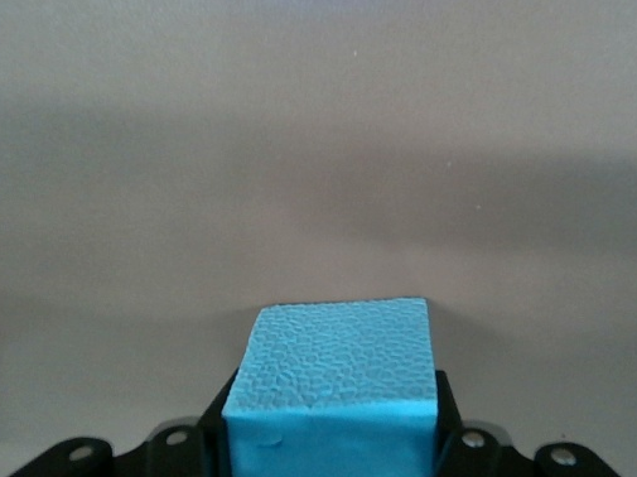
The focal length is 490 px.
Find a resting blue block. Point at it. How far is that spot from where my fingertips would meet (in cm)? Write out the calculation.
Where the fingertips would meet: at (343, 394), depth ~ 16.4 cm
Resting blue block: at (331, 406), depth ~ 12.3 cm
Ahead = object depth - fingertip depth = 12.3 - 16.4 = -4.1 cm
Right of the fingertips ~ 0.0 cm
Down from the fingertips ~ -1.2 cm
Distance = sqrt(ahead**2 + right**2 + down**2) = sqrt((-4.1)**2 + 0.0**2 + (-1.2)**2) = 4.3 cm
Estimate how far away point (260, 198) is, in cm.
16.6
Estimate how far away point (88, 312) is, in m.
0.179
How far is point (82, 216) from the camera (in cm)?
16.9
